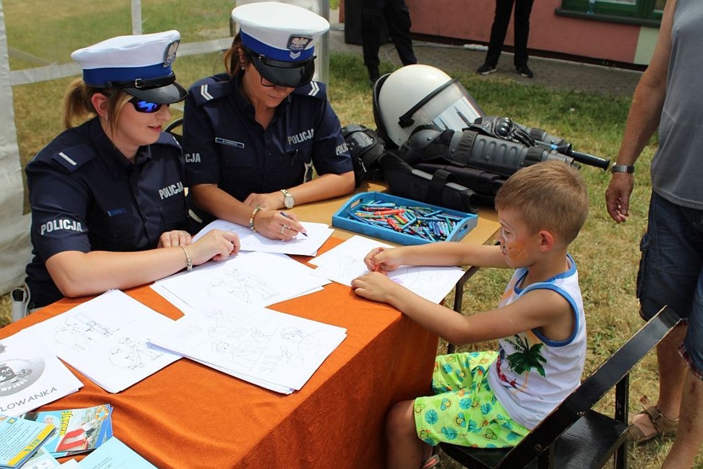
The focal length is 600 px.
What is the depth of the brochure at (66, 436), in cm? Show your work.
Opposite edges: (24, 417), (112, 407)
True size ≈ 17.4 cm
Size in the image = √((112 - 24)² + (417 - 407)²) = 89 px
Distance = focal length × true size / size in the image = 600 × 17.4 / 89 = 117.3 cm
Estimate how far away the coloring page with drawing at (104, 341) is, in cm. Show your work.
Opposite edges: (28, 328), (180, 358)
True size ≈ 37.3 cm
Size in the image = √((180 - 28)² + (358 - 328)²) = 155 px
Distance = focal length × true size / size in the image = 600 × 37.3 / 155 = 144.4 cm
